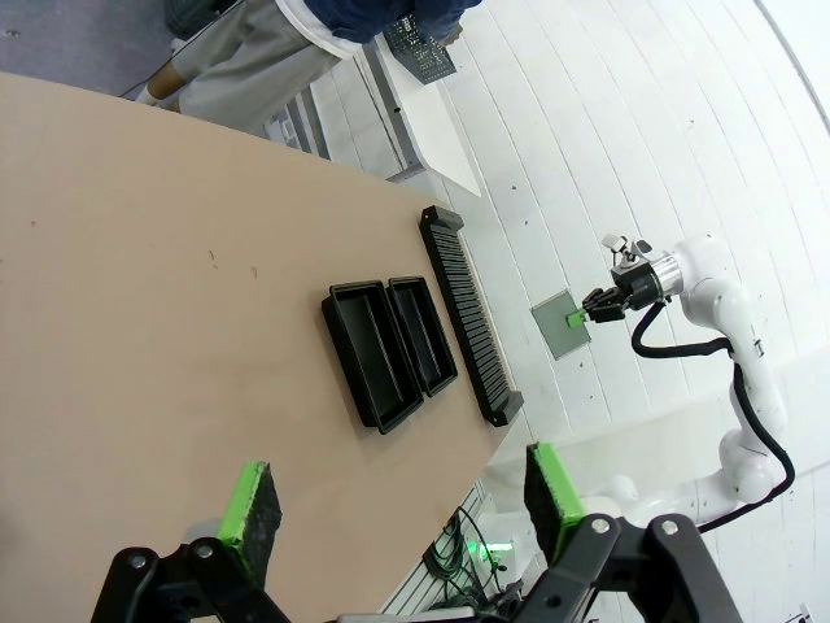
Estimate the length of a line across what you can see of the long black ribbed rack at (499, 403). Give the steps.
True size ~ 47.8 cm
Opposite edges: (435, 207), (507, 422)
Size in pixels = sqrt((507 - 435)**2 + (422 - 207)**2) = 227 px
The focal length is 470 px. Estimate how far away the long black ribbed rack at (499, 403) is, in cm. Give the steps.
Distance from the camera = focal length * true size / size in pixels = 470 * 47.8 / 227 = 99.0 cm
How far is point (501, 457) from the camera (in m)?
2.21
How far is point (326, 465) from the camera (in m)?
0.48
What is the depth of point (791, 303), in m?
1.55
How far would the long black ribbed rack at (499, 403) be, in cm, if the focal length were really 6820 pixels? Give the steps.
Distance from the camera = focal length * true size / size in pixels = 6820 * 47.8 / 227 = 1436.1 cm
